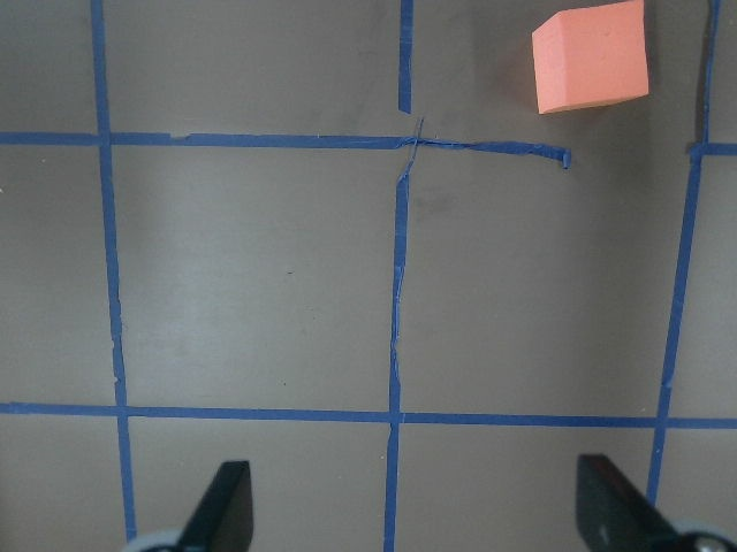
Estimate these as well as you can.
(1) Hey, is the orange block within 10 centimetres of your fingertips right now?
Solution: no
